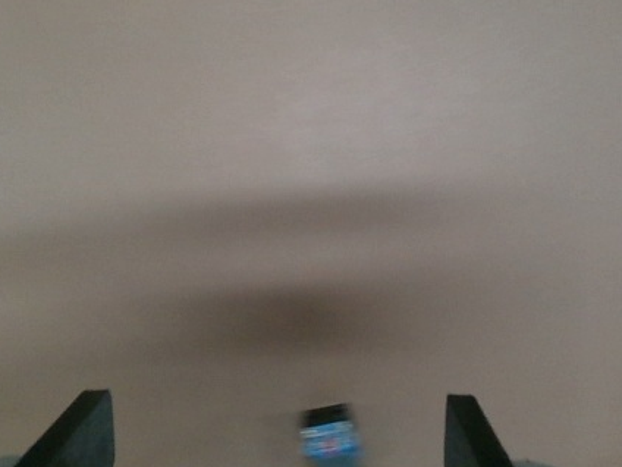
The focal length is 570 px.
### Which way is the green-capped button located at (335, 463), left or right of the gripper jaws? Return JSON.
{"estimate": "right"}

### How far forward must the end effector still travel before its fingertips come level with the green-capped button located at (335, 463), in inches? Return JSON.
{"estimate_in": 8.4}

